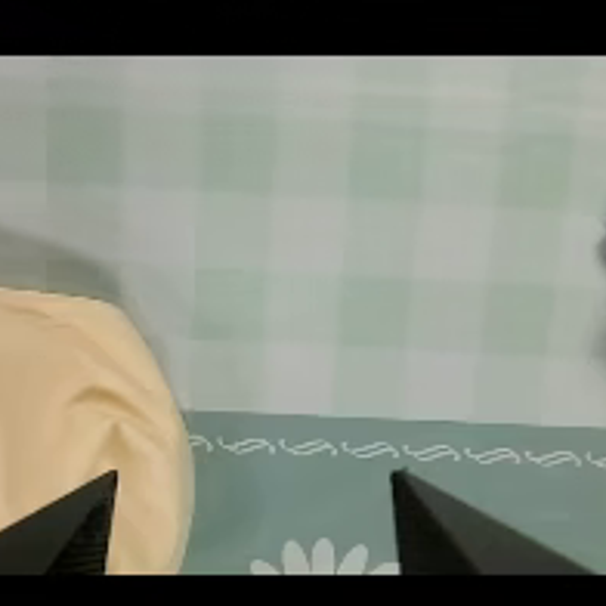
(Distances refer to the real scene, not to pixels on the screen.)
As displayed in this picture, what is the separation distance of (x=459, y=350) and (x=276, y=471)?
128 mm

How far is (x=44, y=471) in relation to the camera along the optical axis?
39.2cm

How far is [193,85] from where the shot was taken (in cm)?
39.3

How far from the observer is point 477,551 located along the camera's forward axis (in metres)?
0.143

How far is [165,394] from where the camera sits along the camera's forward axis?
1.319 feet

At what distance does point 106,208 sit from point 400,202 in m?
0.165

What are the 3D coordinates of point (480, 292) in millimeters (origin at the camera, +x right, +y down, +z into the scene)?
(102, -6, 420)

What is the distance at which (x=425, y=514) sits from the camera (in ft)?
0.553

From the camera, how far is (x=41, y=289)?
390mm

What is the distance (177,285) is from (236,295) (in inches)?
1.33

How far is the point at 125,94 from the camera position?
38.8 centimetres

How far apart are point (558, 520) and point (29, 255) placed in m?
0.349

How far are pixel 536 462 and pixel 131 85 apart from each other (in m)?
0.319

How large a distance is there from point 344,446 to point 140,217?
0.581 feet

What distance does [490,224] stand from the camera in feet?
1.371

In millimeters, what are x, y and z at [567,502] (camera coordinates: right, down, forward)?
(159, 121, 435)

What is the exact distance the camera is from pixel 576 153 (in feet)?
1.379

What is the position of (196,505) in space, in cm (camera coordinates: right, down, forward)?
(-6.3, 12.0, 40.8)
